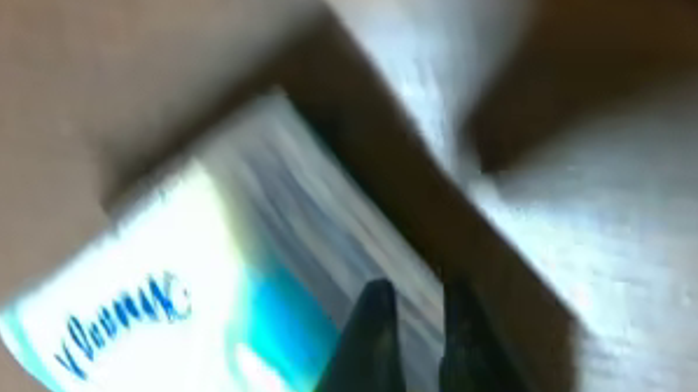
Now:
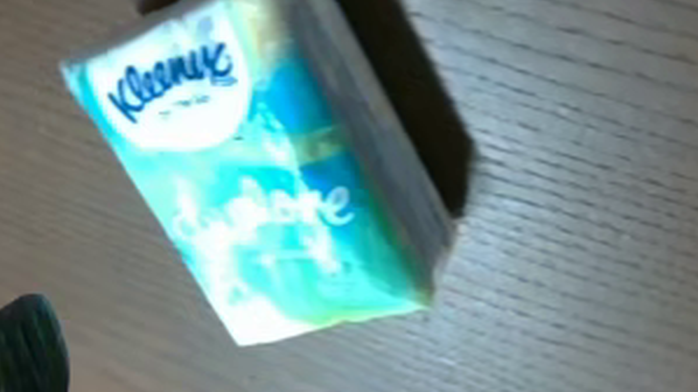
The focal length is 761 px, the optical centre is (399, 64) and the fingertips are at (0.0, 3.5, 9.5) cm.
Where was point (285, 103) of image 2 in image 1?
[271, 335]
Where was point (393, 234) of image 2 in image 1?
out of view
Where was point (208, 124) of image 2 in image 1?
[180, 376]
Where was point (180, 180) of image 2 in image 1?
out of view
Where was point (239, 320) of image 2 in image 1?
out of view
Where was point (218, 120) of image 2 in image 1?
[190, 368]
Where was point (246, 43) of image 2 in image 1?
[208, 264]
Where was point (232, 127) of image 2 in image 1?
[210, 376]
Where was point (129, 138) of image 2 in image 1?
out of view
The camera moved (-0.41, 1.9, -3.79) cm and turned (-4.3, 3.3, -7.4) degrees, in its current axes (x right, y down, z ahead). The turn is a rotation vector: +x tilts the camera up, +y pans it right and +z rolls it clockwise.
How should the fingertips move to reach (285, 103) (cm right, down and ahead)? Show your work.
Same point in image 1: (271, 335)
Lens distortion: small
Without the rotation = (271, 335) rotated by (4.3, -3.3, 7.4) degrees = (199, 254)
Shift in y = 254 - 103 = 151 px
Pixels from centre = 254 - 64 = 190 px
Depth = (focal length * move down - pixels from centre * move ahead) / shift = (761 * 1.9 - 190 * (-3.79)) / 151 = (1445.9 - (-720.1)) / 151 = 2166 / 151 = 14.3 cm
Right of the camera = (x - centre x) * depth / focal length = (285 - 399) * 14.3 / 761 = -2.1 cm
Down from the camera = (y - centre y) * depth / focal length = (103 - 64) * 14.3 / 761 = 0.7 cm
Offset = (right, down, depth) - fingertips = (-2.1, 0.7, 14.3) - (0.0, 3.5, 9.5) = (-2.1, -2.8, 4.8) cm
Would the fingertips close on that exact spot? no
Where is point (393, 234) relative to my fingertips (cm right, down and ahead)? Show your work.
Same point in image 1: out of view, so can't triangulate
Depth ~ 14.5 cm
Right of the camera = (x - centre x) * depth / focal length = (393 - 399) * 14.5 / 761 = -0.1 cm
Down from the camera = (y - centre y) * depth / focal length = (234 - 64) * 14.5 / 761 = 3.2 cm
Offset = (right, down, depth) - fingertips = (-0.1, 3.2, 14.5) - (0.0, 3.5, 9.5) = (-0.1, -0.3, 5.0) cm
Would the fingertips close on that exact spot? no
